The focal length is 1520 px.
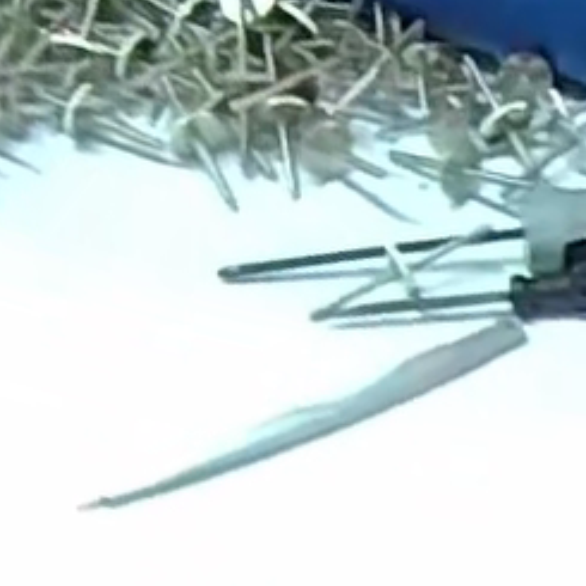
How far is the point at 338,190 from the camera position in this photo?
1.298 ft

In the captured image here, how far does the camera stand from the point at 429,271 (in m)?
0.370

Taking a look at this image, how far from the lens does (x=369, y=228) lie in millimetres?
389

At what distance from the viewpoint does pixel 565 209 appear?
0.363 m

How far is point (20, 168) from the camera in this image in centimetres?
41.1

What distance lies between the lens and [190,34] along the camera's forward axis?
0.406 m

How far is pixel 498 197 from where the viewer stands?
0.389 m

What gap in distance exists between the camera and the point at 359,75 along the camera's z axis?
1.359 ft

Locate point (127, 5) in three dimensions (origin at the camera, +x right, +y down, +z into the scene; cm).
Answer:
(-4.6, -8.1, 43.4)

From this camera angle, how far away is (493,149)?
15.94 inches

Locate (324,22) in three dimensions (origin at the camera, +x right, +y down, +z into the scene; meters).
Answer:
(0.009, -0.074, 0.417)
